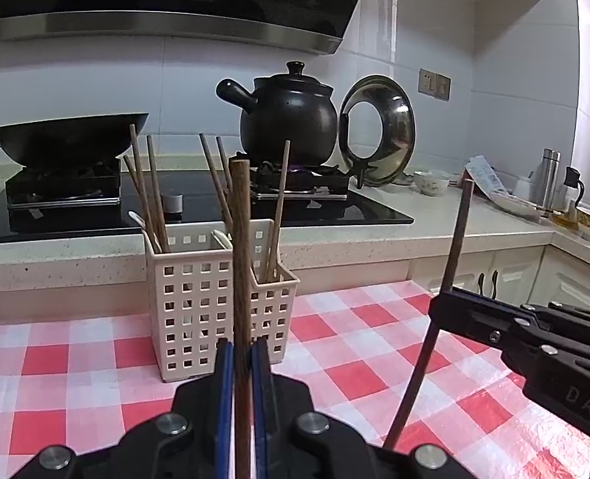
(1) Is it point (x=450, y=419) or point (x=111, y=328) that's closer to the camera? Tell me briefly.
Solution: Point (x=450, y=419).
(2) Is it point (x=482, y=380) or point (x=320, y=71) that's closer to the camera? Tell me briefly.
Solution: Point (x=482, y=380).
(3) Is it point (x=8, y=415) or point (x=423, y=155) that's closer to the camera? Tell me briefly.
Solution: Point (x=8, y=415).
